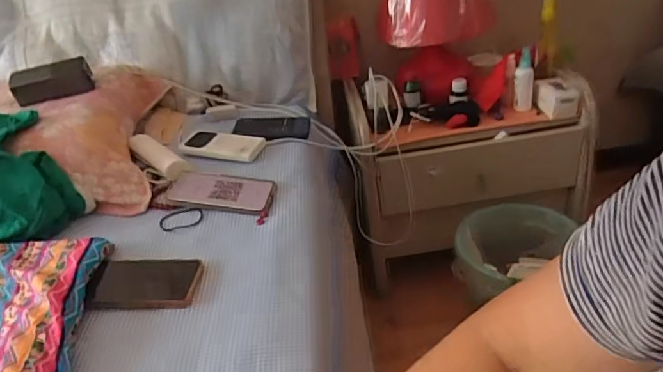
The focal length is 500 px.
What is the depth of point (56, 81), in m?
0.871
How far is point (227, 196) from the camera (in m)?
0.787
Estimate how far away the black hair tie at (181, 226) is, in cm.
76.5
